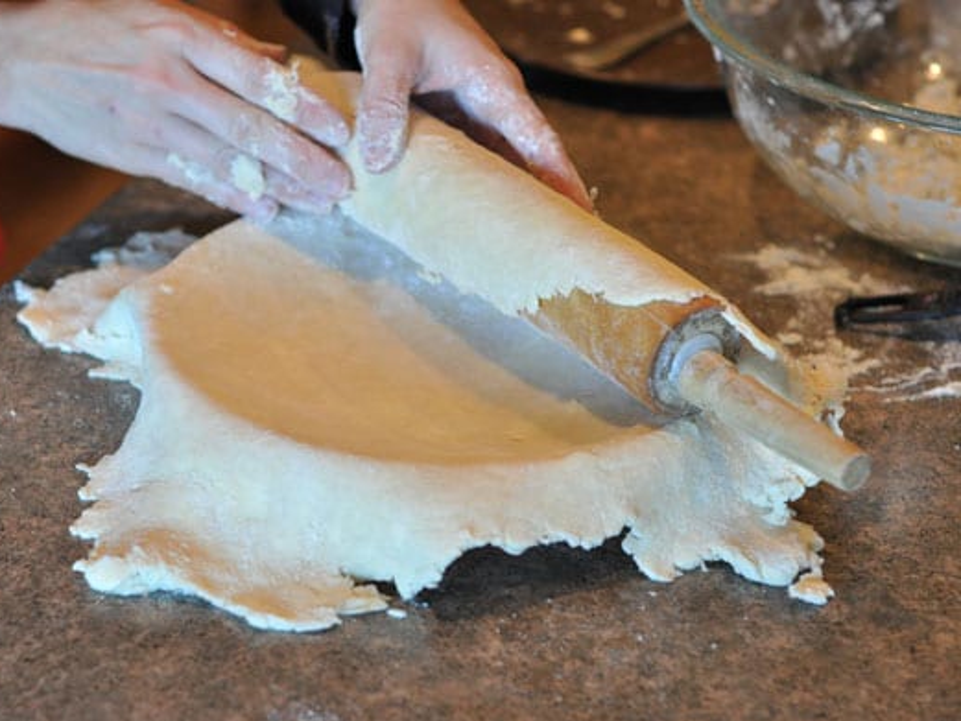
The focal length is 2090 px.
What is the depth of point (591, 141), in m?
1.164
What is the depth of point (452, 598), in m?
0.792
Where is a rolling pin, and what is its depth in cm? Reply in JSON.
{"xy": [576, 283], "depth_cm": 82.6}
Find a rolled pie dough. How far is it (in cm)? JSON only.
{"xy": [403, 402], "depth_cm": 85.4}
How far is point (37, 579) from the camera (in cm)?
79.7
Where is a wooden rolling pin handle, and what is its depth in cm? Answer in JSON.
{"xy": [770, 419], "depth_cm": 76.1}
